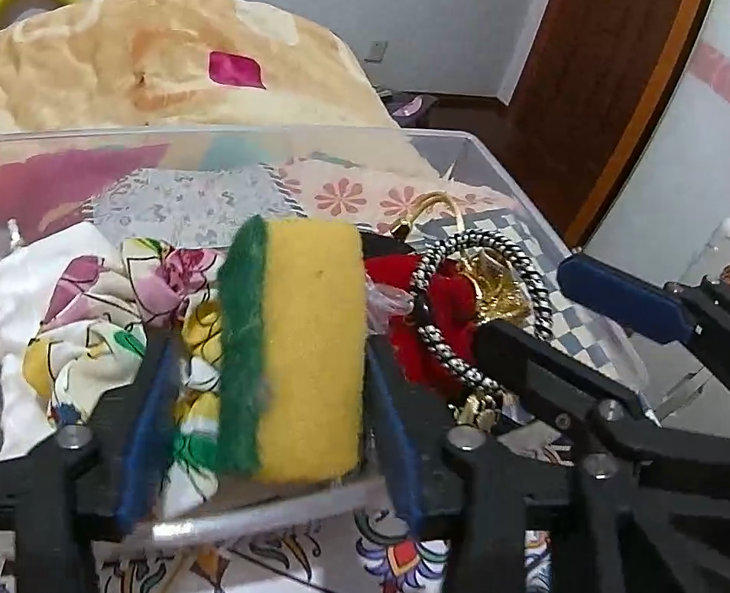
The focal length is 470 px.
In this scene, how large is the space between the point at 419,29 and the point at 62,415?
1.99 m

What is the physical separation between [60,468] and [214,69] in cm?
64.9

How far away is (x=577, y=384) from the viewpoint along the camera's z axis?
0.378 ft

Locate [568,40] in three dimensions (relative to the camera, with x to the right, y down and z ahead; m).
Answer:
(1.002, -1.109, 1.798)

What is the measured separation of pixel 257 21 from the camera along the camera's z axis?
25.76 inches

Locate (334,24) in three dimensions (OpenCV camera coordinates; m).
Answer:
(-0.078, -0.987, 1.512)

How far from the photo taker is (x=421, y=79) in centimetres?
193.6

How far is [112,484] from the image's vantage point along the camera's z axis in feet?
0.22

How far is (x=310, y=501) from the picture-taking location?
103 mm

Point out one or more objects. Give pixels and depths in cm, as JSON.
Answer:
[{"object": "floral cloth", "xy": [118, 302], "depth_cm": 11.2}, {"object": "sponge", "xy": [294, 348], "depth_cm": 10.4}]

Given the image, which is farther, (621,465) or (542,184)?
(542,184)

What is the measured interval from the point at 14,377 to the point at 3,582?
0.08m

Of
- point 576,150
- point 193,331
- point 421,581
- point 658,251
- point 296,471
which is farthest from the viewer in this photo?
point 576,150

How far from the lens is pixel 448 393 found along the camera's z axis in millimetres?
162

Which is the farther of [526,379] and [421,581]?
[421,581]

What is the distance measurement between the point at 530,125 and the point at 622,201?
41.61 inches

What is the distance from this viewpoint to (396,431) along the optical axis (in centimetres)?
9.0

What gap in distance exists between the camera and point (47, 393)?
97 millimetres
